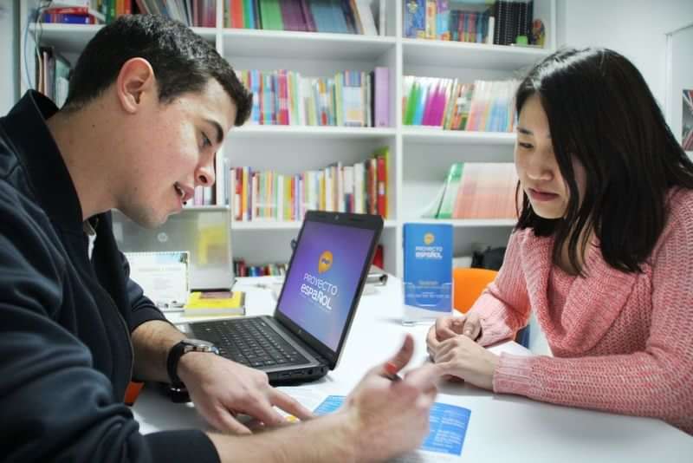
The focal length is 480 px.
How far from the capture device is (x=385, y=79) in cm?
257

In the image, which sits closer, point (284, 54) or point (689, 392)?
point (689, 392)

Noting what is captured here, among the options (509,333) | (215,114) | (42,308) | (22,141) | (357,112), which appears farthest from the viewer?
(357,112)

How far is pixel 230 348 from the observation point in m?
1.01

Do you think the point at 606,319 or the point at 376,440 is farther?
the point at 606,319

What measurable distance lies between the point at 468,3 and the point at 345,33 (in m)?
0.82

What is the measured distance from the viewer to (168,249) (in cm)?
192

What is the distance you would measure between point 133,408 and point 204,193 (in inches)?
63.2

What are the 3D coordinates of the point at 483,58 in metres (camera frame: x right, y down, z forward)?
(0.80, -1.00, 2.76)

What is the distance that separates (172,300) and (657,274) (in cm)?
138

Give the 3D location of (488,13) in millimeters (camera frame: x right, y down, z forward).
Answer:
(836, -1286, 2816)

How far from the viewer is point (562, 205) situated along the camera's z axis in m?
1.05

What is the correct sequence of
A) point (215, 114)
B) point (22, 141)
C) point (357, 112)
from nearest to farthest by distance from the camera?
point (22, 141) < point (215, 114) < point (357, 112)

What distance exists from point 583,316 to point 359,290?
46 cm

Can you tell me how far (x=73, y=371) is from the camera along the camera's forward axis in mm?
460

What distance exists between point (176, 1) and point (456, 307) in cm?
199

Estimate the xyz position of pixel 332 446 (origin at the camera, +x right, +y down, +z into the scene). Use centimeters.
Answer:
(-2, 23, 52)

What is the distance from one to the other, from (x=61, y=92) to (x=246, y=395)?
7.24 ft

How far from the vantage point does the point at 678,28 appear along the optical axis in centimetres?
284

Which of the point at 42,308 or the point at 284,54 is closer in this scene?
the point at 42,308

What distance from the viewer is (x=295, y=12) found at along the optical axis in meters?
2.52

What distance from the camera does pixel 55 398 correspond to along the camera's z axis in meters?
0.43

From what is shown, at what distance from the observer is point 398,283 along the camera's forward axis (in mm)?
2074
